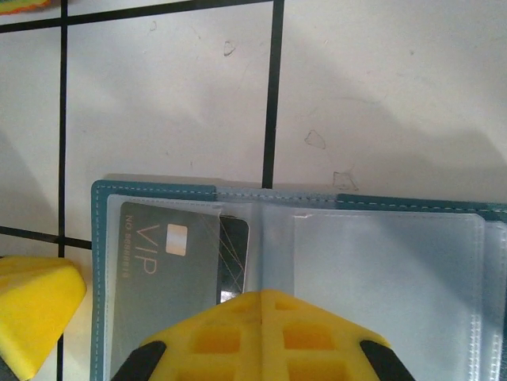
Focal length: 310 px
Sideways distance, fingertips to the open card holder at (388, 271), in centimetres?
Right 3.9 centimetres
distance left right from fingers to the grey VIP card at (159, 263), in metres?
Left 0.038 metres
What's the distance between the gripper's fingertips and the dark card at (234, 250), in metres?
About 0.024 metres
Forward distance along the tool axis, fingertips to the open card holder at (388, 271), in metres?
About 0.006 metres
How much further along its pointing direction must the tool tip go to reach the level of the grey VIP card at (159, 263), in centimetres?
About 2.6 centimetres
